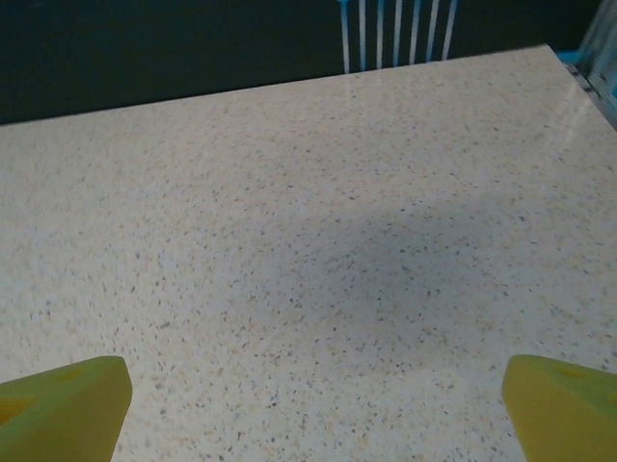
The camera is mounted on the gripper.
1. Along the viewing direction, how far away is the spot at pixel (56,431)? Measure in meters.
around 0.069 m
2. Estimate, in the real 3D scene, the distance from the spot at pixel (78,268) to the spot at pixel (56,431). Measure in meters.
around 0.296 m
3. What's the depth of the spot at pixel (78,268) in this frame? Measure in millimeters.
around 323 mm
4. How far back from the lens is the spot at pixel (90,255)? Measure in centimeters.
around 32.9 cm
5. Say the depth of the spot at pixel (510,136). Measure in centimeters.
around 34.8 cm
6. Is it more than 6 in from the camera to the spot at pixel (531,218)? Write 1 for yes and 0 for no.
1
